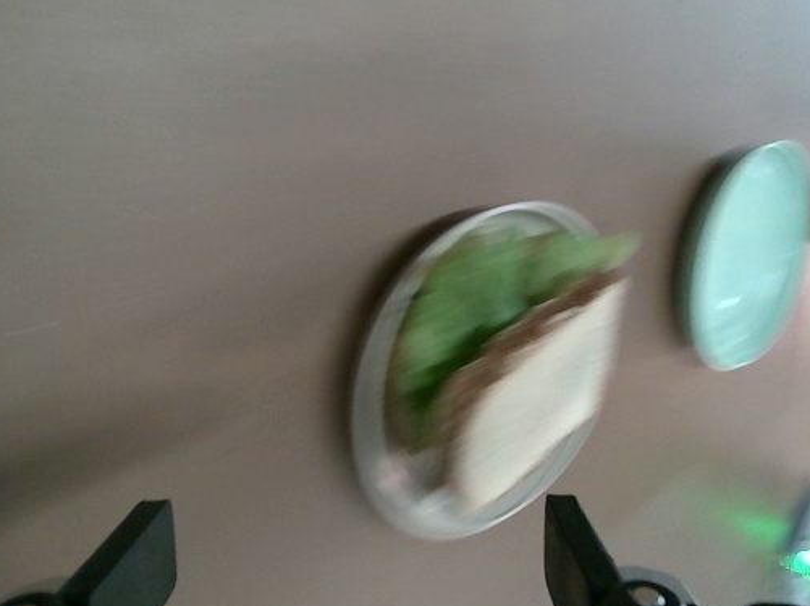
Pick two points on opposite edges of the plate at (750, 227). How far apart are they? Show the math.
Real size ≈ 19.4 cm
Edge pixels: (714, 367), (774, 142)
Size in pixels = sqrt((774 - 714)^2 + (367 - 142)^2) = 233 px
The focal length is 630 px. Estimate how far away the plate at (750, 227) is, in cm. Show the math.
Depth = focal length * real size / size in pixels = 630 * 19.4 / 233 = 52.5 cm
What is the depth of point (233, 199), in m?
0.270
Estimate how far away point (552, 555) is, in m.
0.142
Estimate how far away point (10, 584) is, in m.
0.245
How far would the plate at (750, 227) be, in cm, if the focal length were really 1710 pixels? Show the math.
Depth = focal length * real size / size in pixels = 1710 * 19.4 / 233 = 142.4 cm
